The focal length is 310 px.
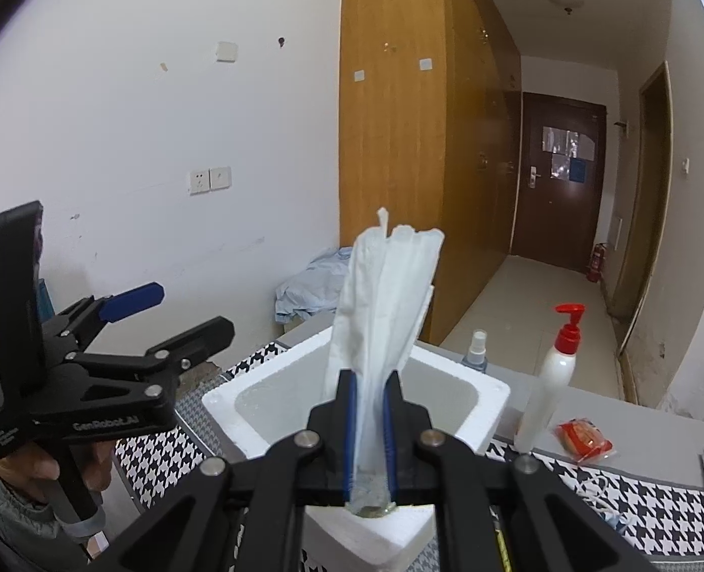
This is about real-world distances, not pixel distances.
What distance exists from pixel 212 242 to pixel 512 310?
2.114m

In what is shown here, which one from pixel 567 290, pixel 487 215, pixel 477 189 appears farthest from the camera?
pixel 567 290

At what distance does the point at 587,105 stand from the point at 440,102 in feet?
9.072

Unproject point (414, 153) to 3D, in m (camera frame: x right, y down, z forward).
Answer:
(0.280, -0.608, 1.304)

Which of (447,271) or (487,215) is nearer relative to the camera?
(447,271)

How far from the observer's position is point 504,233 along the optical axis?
2913mm

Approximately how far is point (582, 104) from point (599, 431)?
12.237ft

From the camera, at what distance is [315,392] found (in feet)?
0.934

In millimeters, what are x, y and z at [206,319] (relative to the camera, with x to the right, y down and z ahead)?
(-596, 131, 1157)

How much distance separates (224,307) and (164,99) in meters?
0.864

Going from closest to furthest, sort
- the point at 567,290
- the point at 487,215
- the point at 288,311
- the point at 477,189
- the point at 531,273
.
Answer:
the point at 288,311, the point at 477,189, the point at 487,215, the point at 567,290, the point at 531,273

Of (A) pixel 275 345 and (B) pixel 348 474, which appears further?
(A) pixel 275 345

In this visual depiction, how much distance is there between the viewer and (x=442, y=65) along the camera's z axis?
105.3 cm

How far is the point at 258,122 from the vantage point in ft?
3.640

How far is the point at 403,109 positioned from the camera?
124.6cm

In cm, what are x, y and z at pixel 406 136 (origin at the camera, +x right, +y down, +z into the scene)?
(24.1, -69.4, 129.2)

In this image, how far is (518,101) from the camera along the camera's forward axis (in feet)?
8.460

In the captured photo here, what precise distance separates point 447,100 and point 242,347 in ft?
4.722

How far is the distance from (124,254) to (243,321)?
63.5cm

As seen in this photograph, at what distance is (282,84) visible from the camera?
3.705ft

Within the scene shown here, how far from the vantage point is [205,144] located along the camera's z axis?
96.4cm

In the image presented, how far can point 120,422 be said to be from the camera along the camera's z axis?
0.092 meters

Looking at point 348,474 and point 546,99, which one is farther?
point 546,99
